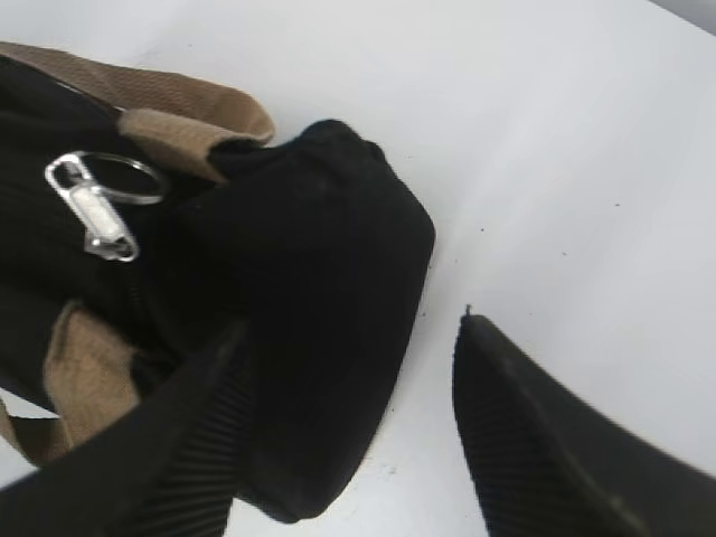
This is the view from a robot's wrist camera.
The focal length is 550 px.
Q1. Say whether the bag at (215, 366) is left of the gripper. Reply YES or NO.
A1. YES.

